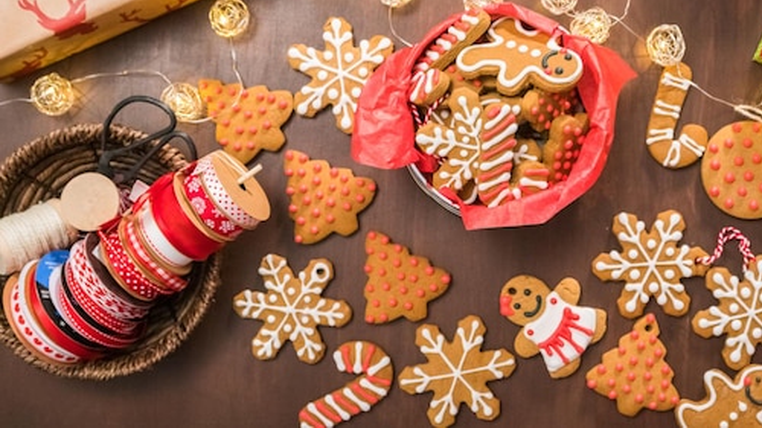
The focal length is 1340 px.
Prompt: the depth at the white icing snowflake at (291, 308) in millimetres?
Response: 1082

Prompt: What distance is the gingerbread cookie at (521, 60) from the camera at in millimetres?
Response: 1004

Prompt: Give the depth of the candy cane cookie at (669, 121) relative to the camera. I need it in millimetres.
Response: 1086

Prompt: the camera and the gingerbread snowflake cookie at (337, 70) less than 2000 mm apart?
Response: yes

